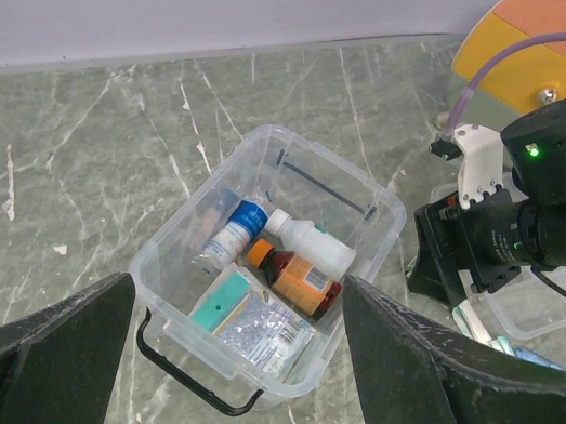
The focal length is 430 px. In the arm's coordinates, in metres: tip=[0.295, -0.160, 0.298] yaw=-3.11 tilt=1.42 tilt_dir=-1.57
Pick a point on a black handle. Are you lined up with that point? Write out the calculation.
Black handle: at (222, 409)
Where the gripper would land, going straight down: (205, 398)
Error right in the image ≈ 0.014 m
Error up in the image ≈ -0.008 m
Image right, in the arm's axes = (cos(yaw), sin(yaw)) = (cos(-3.11), sin(-3.11)) = (-1.000, -0.032)
Image up, in the arm's axes = (-sin(yaw), cos(yaw)) = (0.032, -1.000)
Move = error right × image right + error up × image up = 0.014 × (-1.000, -0.032) + (-0.008) × (0.032, -1.000) = (-0.014, 0.008) m
New position = tip + move = (0.295, -0.160) + (-0.014, 0.008) = (0.281, -0.152) m
Distance to move = √((-0.014)² + 0.008²) = 0.016 m
Lined up (within 0.02 m)? 0.016 < 0.02, so yes
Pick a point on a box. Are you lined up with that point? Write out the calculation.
Box: at (274, 166)
Where the gripper would land, going straight down: (205, 398)
Error right in the image ≈ 0.057 m
Error up in the image ≈ 0.237 m
Image right, in the arm's axes = (cos(yaw), sin(yaw)) = (cos(-3.11), sin(-3.11)) = (-1.000, -0.032)
Image up, in the arm's axes = (-sin(yaw), cos(yaw)) = (0.032, -1.000)
Move = error right × image right + error up × image up = 0.057 × (-1.000, -0.032) + 0.237 × (0.032, -1.000) = (-0.049, -0.239) m
New position = tip + move = (0.295, -0.160) + (-0.049, -0.239) = (0.246, -0.399) m
Distance to move = √((-0.049)² + (-0.239)²) = 0.244 m
Lined up (within 0.02 m)? 0.244 ≥ 0.02, so no
